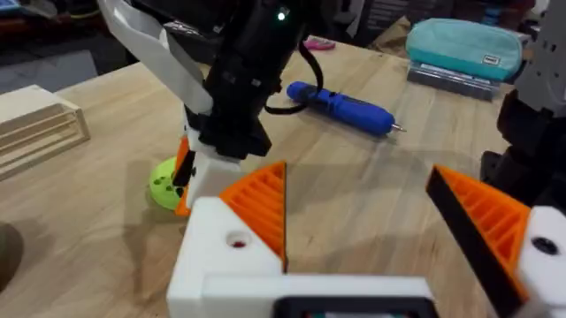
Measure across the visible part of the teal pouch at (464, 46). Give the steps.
Actual size ≈ 12.2 cm
Endpoints: (459, 71), (471, 22)
Size in pixels = sqrt((471 - 459)^2 + (71 - 22)^2) = 50 px
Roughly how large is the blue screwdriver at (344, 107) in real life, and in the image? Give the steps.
Actual size ≈ 22.1 cm
Endpoints: (289, 85), (402, 131)
Size in pixels = sqrt((402 - 289)^2 + (131 - 85)^2) = 122 px
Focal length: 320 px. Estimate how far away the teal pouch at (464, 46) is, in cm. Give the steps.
Depth = focal length * actual size / size in pixels = 320 * 12.2 / 50 = 78.1 cm
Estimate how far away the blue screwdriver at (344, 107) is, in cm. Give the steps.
Depth = focal length * actual size / size in pixels = 320 * 22.1 / 122 = 58.0 cm
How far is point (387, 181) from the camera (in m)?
0.46
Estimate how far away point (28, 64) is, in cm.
127.3
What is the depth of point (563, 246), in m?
0.11
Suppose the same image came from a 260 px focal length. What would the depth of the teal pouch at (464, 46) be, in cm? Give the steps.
Depth = focal length * actual size / size in pixels = 260 * 12.2 / 50 = 63.4 cm
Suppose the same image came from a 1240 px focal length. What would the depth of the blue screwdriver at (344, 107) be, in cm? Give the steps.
Depth = focal length * actual size / size in pixels = 1240 * 22.1 / 122 = 224.6 cm
